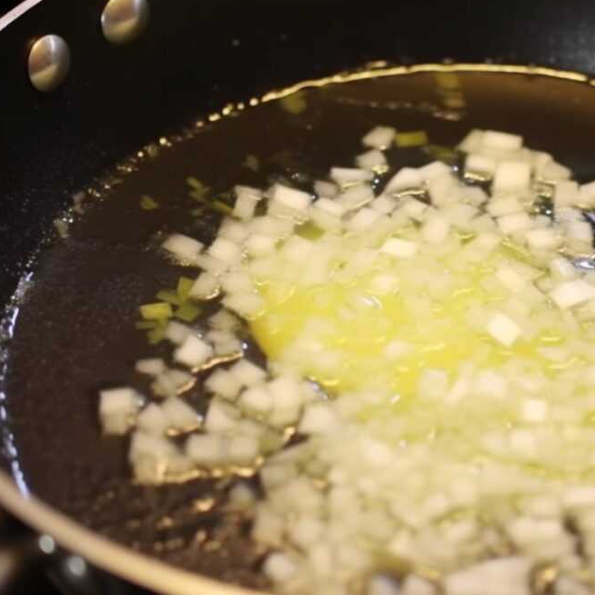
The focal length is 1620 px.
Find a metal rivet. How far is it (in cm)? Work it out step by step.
Pixel: (49, 62)
Endpoints: (43, 91), (53, 35)
Apparent size = sqrt((53 - 43)^2 + (91 - 35)^2) = 57 px
Physical size: about 1.5 cm
Depth = focal length * physical size / apparent size = 1620 * 1.5 / 57 = 42.6 cm
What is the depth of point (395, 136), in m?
0.466
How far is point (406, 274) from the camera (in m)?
0.422
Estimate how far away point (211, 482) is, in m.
0.376
